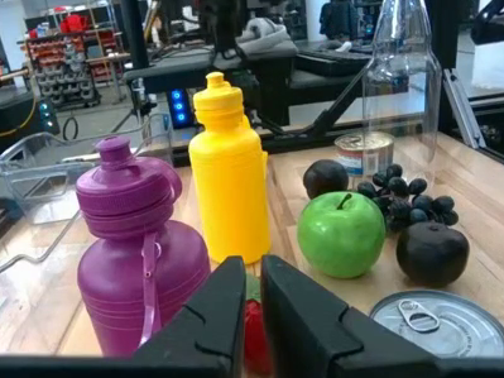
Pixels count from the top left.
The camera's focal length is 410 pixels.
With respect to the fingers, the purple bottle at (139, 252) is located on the left.
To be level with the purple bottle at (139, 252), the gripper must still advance 8.2 cm.
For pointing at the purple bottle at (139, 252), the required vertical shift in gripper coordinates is down.
